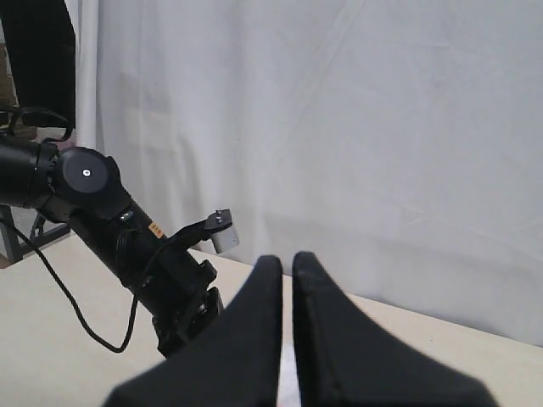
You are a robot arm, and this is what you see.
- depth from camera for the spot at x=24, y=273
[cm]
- 81 cm.
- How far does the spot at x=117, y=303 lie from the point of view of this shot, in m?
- 0.73 m.
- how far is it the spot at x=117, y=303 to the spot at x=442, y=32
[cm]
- 68 cm.
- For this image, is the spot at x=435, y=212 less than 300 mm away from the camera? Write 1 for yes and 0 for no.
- 0
